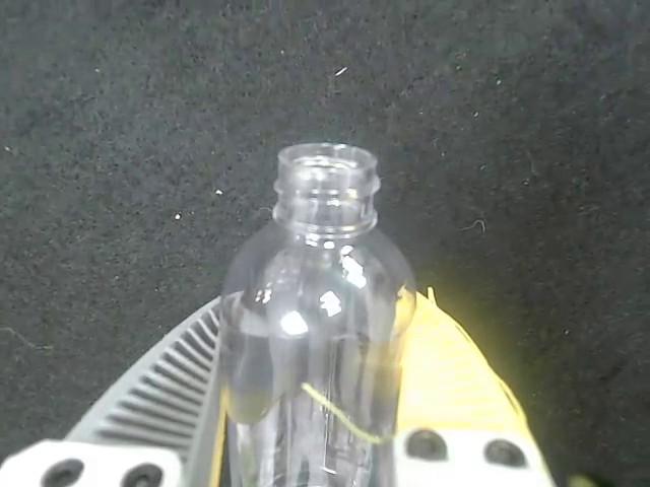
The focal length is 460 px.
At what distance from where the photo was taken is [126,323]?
0.504 ft

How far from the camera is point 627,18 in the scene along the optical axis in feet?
0.413

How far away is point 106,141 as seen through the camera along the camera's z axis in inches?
5.49

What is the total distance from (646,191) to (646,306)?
37 millimetres

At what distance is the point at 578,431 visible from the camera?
0.157 m

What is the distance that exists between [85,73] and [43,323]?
0.082 m

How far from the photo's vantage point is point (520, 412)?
15.6cm

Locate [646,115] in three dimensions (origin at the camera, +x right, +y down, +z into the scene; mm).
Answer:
(95, -35, 132)

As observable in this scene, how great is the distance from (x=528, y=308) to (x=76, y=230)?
14.5 centimetres

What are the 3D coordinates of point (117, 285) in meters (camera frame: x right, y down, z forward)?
(-0.064, 0.016, 0.151)

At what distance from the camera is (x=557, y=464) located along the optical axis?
0.161 m

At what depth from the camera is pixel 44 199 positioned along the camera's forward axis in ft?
0.474

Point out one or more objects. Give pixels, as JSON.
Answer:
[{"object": "open-necked clear bottle", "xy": [326, 233]}]

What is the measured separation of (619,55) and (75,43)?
153mm

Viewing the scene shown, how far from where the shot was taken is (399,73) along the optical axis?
0.132 m
